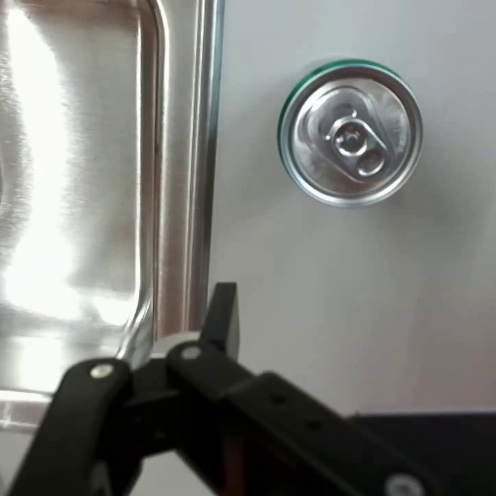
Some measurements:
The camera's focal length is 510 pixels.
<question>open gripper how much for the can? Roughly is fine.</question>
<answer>8 centimetres</answer>
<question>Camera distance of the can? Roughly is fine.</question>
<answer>27 centimetres</answer>
